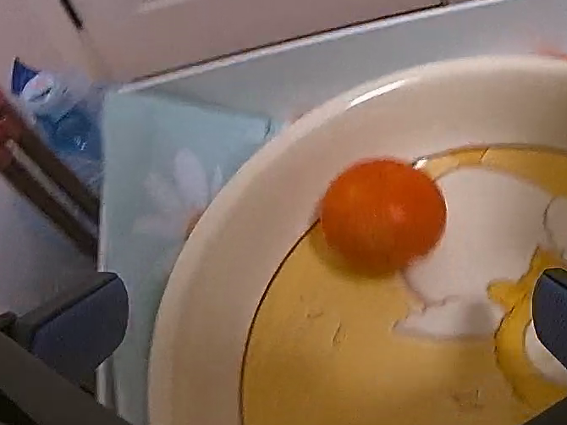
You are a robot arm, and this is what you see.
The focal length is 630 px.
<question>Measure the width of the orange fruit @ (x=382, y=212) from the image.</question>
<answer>4.0 cm</answer>
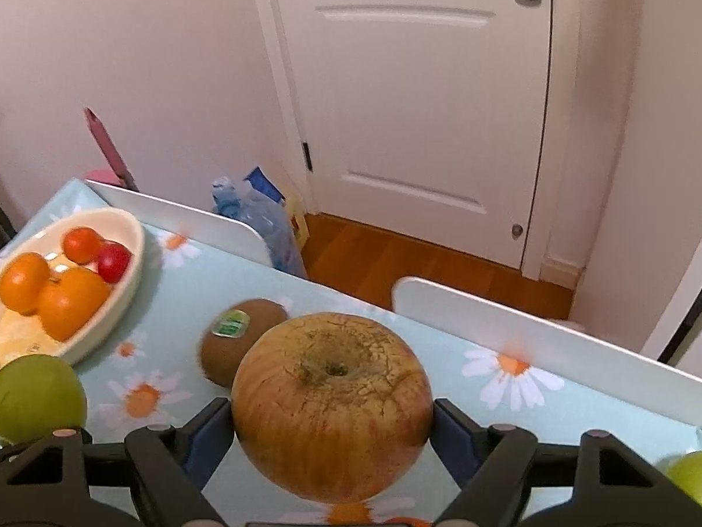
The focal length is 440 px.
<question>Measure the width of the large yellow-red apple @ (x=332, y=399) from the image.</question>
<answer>6.1 cm</answer>
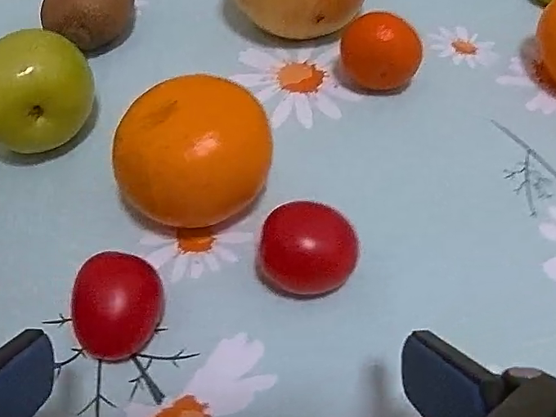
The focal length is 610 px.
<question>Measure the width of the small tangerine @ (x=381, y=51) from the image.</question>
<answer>3.8 cm</answer>
